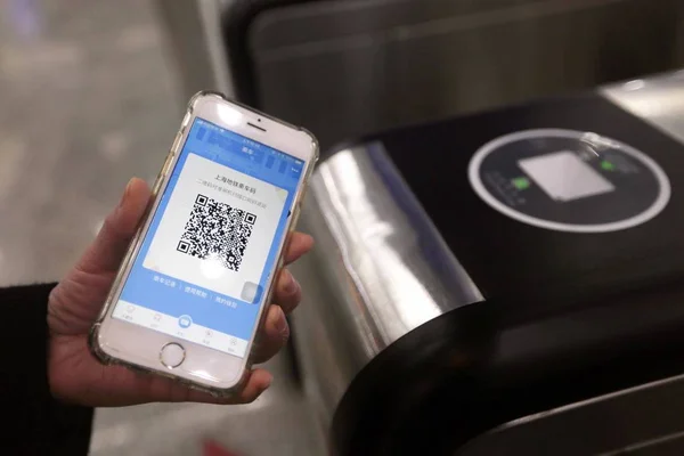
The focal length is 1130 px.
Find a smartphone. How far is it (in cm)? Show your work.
Position in the image: (209, 247)
Edge pixels: (159, 373), (261, 113)
Apparent size = sqrt((261 - 159)^2 + (373 - 113)^2) = 279 px
True size ≈ 14.0 cm
Depth = focal length * true size / apparent size = 1130 * 14.0 / 279 = 56.7 cm
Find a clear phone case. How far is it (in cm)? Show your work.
Position in the image: (140, 233)
Edge pixels: (140, 369), (254, 110)
Apparent size = sqrt((254 - 140)^2 + (369 - 110)^2) = 283 px
True size ≈ 13.4 cm
Depth = focal length * true size / apparent size = 1130 * 13.4 / 283 = 53.5 cm
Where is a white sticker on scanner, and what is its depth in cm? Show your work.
Position in the image: (566, 176)
Edge pixels: (518, 162), (613, 189)
Apparent size = sqrt((613 - 518)^2 + (189 - 162)^2) = 99 px
True size ≈ 5.8 cm
Depth = focal length * true size / apparent size = 1130 * 5.8 / 99 = 66.2 cm
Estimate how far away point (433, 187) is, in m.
0.664
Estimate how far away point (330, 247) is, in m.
0.655
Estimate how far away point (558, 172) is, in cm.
66.8
